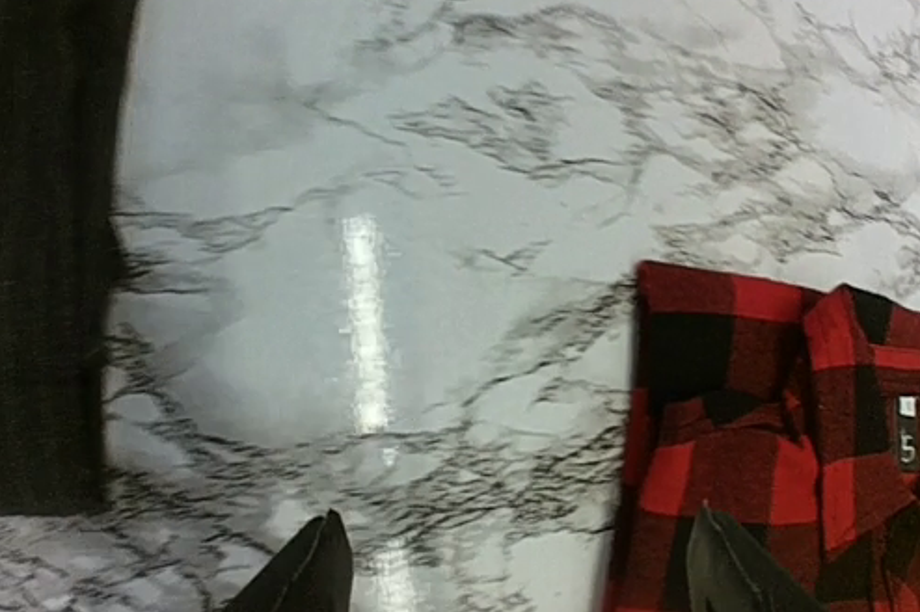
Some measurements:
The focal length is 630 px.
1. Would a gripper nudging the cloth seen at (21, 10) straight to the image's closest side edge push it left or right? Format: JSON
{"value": "left"}
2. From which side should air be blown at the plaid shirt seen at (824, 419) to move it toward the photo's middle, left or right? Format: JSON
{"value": "right"}
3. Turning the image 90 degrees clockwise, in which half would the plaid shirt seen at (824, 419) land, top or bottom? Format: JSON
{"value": "bottom"}
